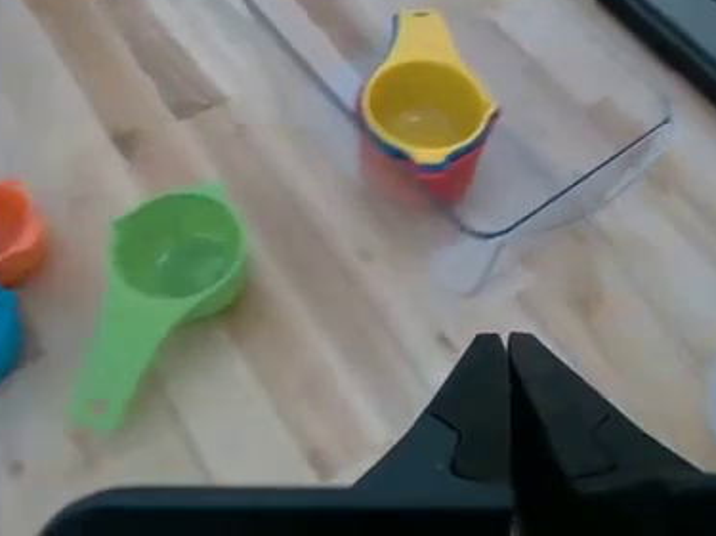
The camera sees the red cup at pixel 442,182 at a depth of 377 millimetres.
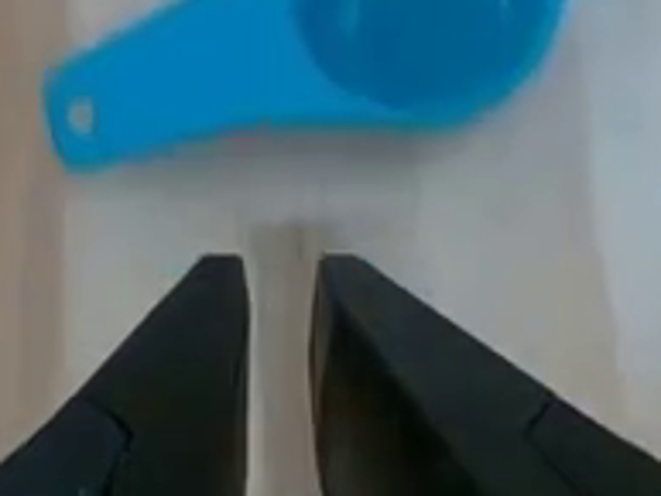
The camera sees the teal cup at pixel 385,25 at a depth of 294 millimetres.
